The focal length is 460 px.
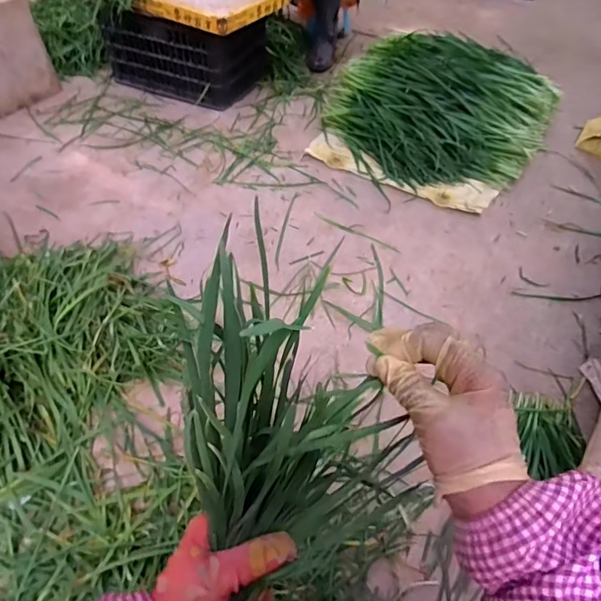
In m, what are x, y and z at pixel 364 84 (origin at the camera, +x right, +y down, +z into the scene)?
(0.180, -0.602, 1.285)

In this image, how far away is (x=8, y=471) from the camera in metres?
0.710

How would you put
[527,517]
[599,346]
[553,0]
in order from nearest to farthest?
[527,517] < [599,346] < [553,0]

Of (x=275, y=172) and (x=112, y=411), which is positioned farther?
(x=275, y=172)

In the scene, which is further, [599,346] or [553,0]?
[553,0]

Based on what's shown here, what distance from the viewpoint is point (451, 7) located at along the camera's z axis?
1.954 meters

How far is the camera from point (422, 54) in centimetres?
125.5

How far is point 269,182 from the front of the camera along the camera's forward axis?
3.922 feet

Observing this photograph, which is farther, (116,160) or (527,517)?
(116,160)

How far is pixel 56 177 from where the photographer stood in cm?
121.2

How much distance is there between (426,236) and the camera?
1091 mm

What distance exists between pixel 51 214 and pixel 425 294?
92.0cm

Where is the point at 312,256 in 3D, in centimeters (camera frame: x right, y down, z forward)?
(2.6, -9.9, 103.2)

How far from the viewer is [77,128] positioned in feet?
4.377

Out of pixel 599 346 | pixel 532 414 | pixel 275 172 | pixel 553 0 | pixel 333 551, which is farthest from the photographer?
pixel 553 0

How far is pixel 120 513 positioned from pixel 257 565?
44.3cm

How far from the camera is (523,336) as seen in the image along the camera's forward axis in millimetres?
911

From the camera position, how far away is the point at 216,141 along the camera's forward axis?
4.255 feet

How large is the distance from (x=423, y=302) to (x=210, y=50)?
93.7 cm

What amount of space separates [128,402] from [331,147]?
861mm

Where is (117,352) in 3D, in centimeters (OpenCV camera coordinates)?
(-32.6, 9.2, 81.8)

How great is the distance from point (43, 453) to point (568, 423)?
858 mm

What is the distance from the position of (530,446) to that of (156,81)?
4.600 ft
